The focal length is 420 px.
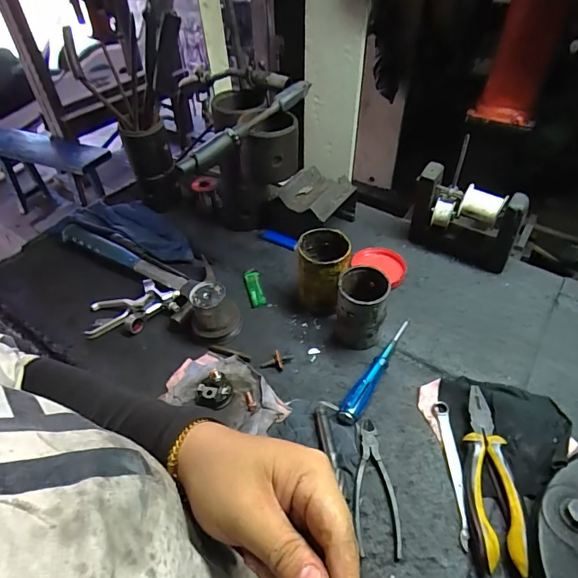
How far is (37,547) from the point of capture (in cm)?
15.6

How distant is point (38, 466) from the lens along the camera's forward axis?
0.602 feet

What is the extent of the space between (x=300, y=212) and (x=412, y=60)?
1.805 feet

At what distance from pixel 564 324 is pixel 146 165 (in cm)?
77.0

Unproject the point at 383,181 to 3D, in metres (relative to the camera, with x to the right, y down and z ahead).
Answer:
(0.289, -0.328, 1.291)

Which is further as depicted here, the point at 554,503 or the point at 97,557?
the point at 554,503

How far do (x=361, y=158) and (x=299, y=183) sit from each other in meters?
0.596

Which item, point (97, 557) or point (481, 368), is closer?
point (97, 557)

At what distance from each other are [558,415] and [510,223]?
0.912 ft

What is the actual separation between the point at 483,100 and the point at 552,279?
0.388 metres

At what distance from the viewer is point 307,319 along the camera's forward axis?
658 millimetres

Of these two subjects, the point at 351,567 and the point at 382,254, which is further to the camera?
the point at 382,254

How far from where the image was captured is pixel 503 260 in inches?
26.95

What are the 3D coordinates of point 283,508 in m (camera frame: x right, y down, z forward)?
(-0.003, 0.111, 0.214)

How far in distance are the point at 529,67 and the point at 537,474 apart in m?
0.715

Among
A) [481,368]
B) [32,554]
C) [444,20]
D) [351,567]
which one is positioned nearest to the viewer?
[32,554]

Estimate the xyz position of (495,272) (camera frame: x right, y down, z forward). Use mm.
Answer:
(344, -27, 703)

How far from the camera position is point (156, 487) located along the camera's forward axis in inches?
8.22

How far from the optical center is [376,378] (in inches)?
22.43

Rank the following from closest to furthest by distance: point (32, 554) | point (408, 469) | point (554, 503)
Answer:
point (32, 554), point (554, 503), point (408, 469)

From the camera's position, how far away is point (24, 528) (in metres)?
0.158

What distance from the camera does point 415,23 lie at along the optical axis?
34.77 inches

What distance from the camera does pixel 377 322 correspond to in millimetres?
570
